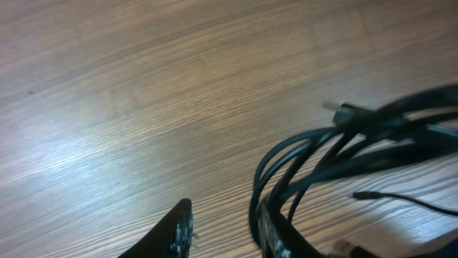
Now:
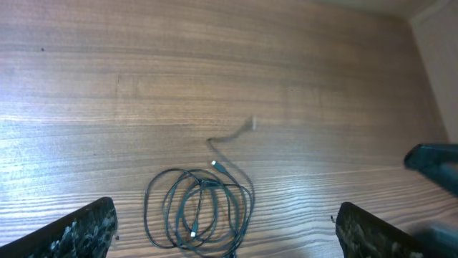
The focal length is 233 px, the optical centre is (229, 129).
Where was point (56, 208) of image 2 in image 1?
[102, 245]
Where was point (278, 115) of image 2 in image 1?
[310, 68]
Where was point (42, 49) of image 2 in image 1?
[31, 92]
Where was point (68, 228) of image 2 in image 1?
on the gripper
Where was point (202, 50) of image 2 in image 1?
[191, 22]
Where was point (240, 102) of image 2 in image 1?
[256, 70]
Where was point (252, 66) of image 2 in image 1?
[258, 16]
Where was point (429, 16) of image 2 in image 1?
out of view
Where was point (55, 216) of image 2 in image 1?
[104, 253]
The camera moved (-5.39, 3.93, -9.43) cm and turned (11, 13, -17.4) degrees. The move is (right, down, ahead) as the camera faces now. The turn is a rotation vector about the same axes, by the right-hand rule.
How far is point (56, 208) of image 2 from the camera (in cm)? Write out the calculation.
In image 1: (102, 245)
Lens distortion: small
Without the rotation = (102, 245) rotated by (-11, -13, 17.4) degrees = (-51, 269)
Disparity in x = -51 - 56 = -107 px
Pixels from centre = -51 - 229 = -280 px
Depth = (focal length * move right - pixels from centre * move ahead) / disparity = (233 * (-5.39) - (-280) * (-9.43)) / (-107) = (-1255.87 - 2640.4) / (-107) = -3896.27 / (-107) = 36.4 cm
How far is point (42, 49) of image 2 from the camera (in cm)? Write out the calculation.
In image 1: (31, 92)
Lens distortion: small
Without the rotation = (31, 92) rotated by (-11, -13, 17.4) degrees = (-51, 55)
Disparity in x = -51 - 42 = -93 px
Pixels from centre = -51 - 229 = -280 px
Depth = (focal length * move right - pixels from centre * move ahead) / disparity = (233 * (-5.39) - (-280) * (-9.43)) / (-93) = (-1255.87 - 2640.4) / (-93) = -3896.27 / (-93) = 41.9 cm
